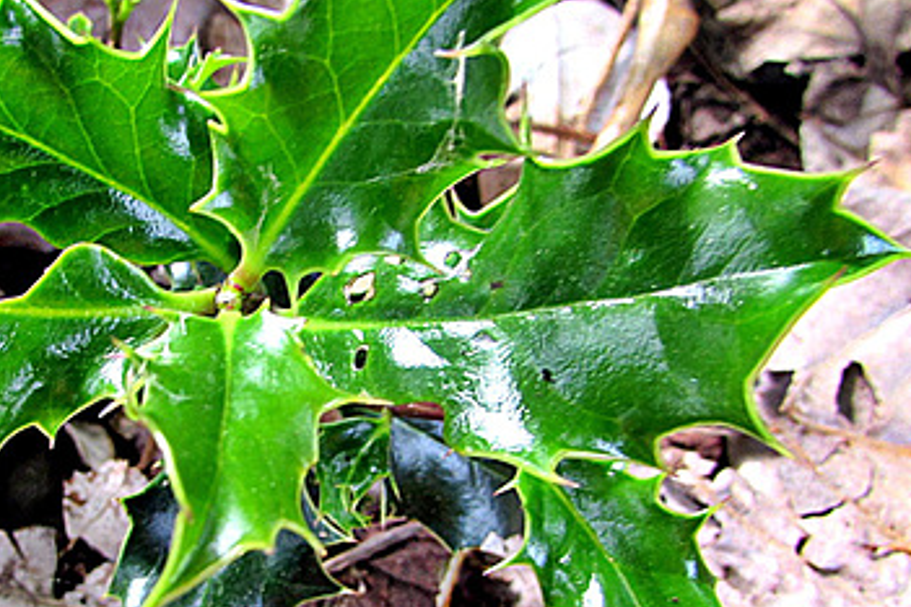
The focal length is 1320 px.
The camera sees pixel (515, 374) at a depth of 14.5 cm.
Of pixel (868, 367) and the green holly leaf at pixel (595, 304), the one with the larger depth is pixel (868, 367).
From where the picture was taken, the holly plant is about 15.2 cm away.
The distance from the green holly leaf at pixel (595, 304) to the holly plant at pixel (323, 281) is 3.1 cm.
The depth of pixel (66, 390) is 15.1 cm.
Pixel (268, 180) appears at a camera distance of 14.8 cm.
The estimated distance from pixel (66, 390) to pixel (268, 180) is 3.3 cm.
